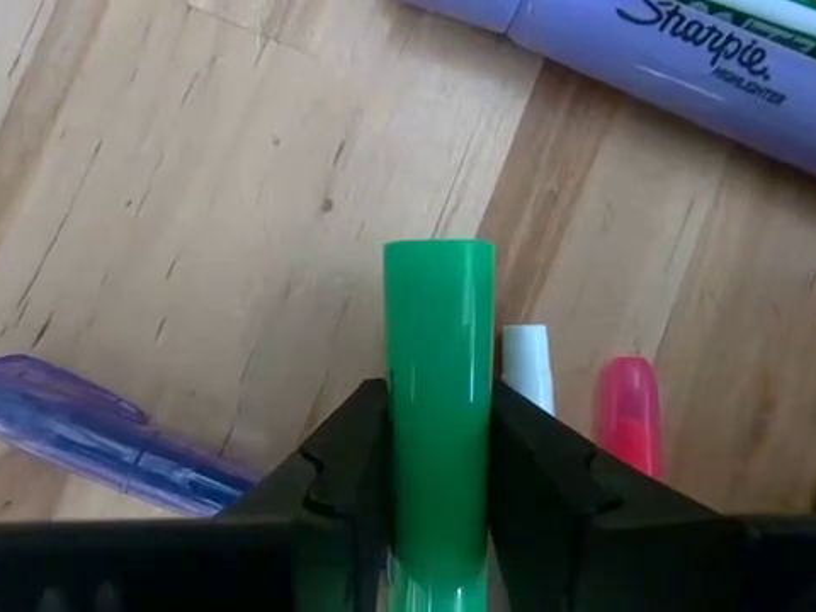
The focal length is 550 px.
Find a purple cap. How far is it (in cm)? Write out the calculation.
Position in the image: (84, 432)
Edges: (80, 473), (115, 395)
Size in the image = √((115 − 80)² + (473 − 395)²) = 85 px
Actual size ≈ 1.4 cm
Depth = focal length × actual size ÷ size in the image = 550 × 1.4 ÷ 85 = 9.1 cm
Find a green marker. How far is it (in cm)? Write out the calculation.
Position in the image: (436, 340)
Edges: (393, 425), (488, 425)
Size in the image = 488 − 393 = 95 px
Actual size ≈ 1.3 cm
Depth = focal length × actual size ÷ size in the image = 550 × 1.3 ÷ 95 = 7.5 cm
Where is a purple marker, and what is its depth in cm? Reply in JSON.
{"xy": [711, 68], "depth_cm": 9.6}
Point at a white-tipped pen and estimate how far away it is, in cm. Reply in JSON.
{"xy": [526, 368], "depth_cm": 10.0}
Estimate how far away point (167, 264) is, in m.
0.102
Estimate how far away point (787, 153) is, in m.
0.102
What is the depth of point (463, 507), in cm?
7.5
